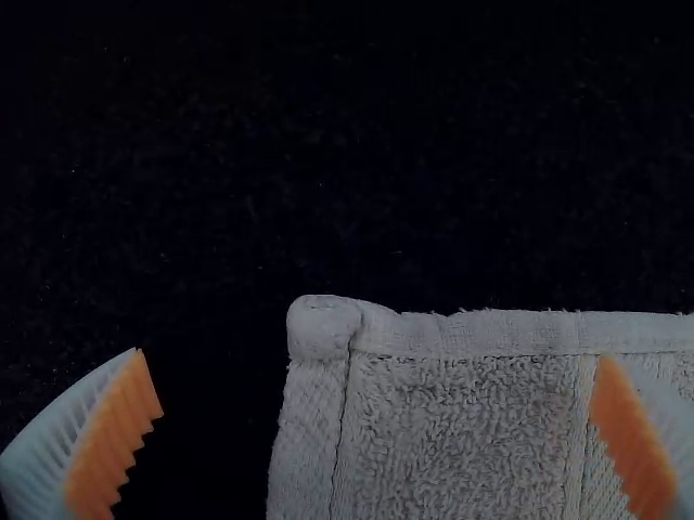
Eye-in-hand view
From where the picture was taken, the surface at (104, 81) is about 5 inches away.
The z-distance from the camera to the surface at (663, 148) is 5 inches.
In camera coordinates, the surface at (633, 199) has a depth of 5 inches.
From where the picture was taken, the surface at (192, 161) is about 5 inches away.
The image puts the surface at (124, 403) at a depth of 4 inches.
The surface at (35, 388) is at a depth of 4 inches.
